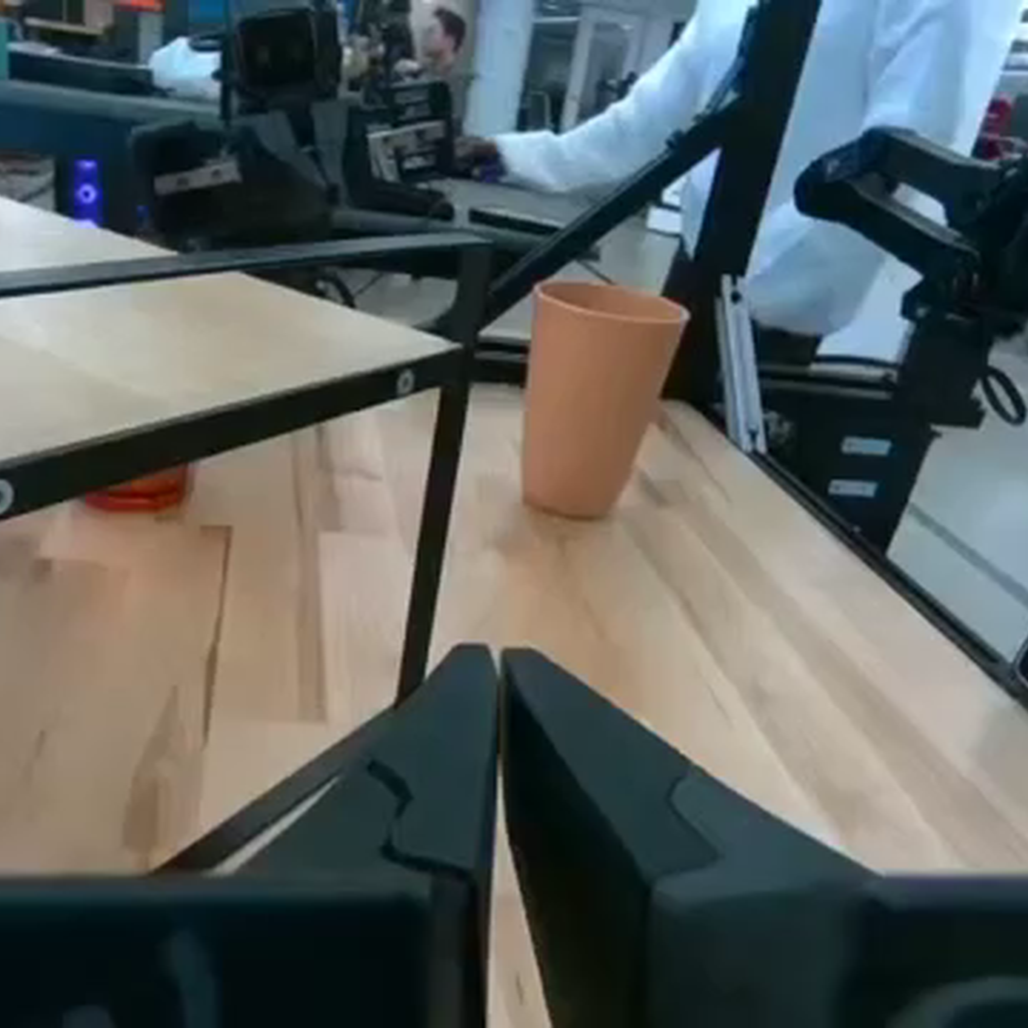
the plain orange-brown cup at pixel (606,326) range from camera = 49.7 cm.
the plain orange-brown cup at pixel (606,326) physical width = 7.4 cm.
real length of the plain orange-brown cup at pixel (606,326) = 14.1 cm.
